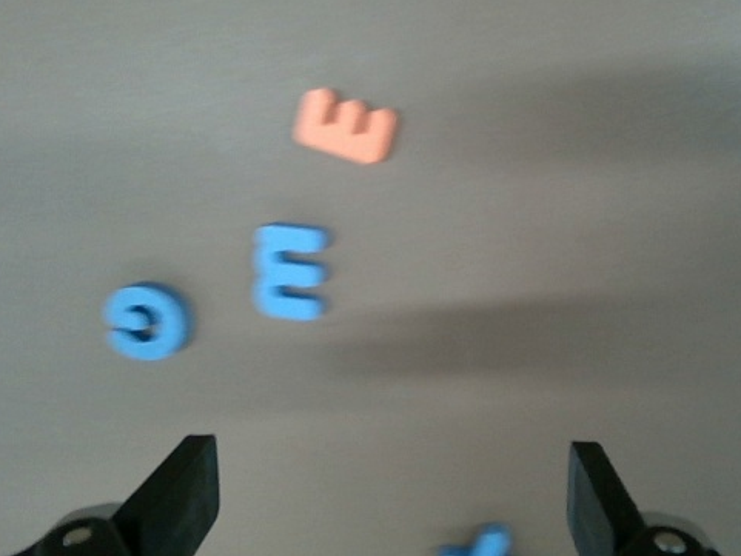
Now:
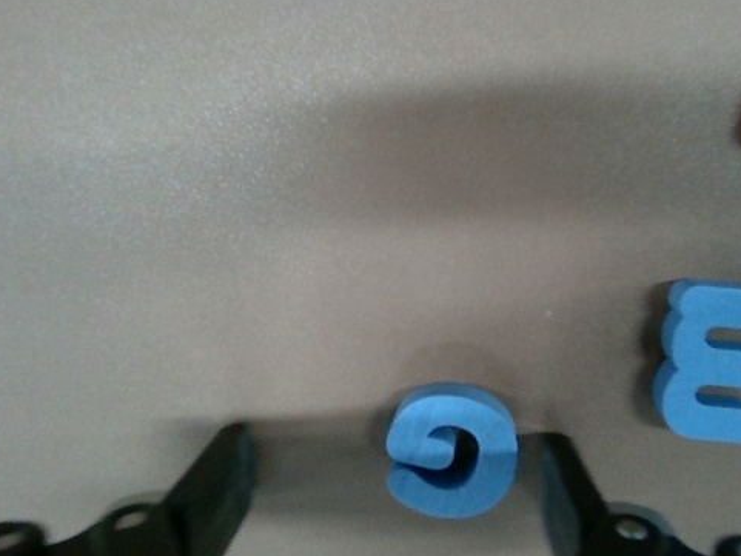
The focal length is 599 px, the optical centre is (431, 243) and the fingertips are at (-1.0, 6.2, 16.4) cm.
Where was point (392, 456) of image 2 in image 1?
[105, 323]
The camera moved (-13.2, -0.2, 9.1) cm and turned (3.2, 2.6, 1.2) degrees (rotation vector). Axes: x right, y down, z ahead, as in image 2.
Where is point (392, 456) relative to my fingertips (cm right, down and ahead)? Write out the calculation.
Same point in image 1: (105, 323)
Lens distortion: small
With the camera's turn undone = (105, 323) rotated by (-3.2, -2.6, -1.2) degrees = (68, 367)
Disparity in x = 68 - 392 = -324 px
Pixels from centre = 68 - 431 = -363 px
Depth = (focal length * move right - pixels from centre * move ahead) / disparity = (599 * (-13.2) - (-363) * 9.1) / (-324) = (-7906.8 - (-3303.3)) / (-324) = -4603.5 / (-324) = 14.2 cm
Right of the camera = (x - centre x) * depth / focal length = (392 - 431) * 14.2 / 599 = -0.9 cm
Down from the camera = (y - centre y) * depth / focal length = (456 - 243) * 14.2 / 599 = 5.0 cm
Offset = (right, down, depth) - fingertips = (-0.9, 5.0, 14.2) - (-1.0, 6.2, 16.4) = (0.1, -1.2, -2.2) cm
Is that point where the fingertips would close? maybe
